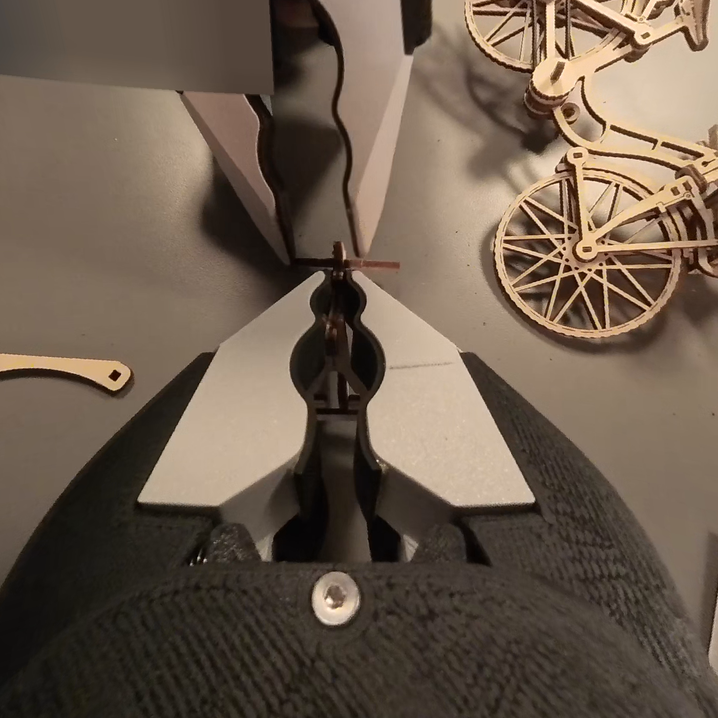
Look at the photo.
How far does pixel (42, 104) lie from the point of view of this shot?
About 16 cm

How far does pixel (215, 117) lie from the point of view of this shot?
About 12 cm

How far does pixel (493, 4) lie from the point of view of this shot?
About 17 cm

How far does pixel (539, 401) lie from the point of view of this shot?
About 16 cm

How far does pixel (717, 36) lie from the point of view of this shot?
About 21 cm

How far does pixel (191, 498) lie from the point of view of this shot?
About 7 cm

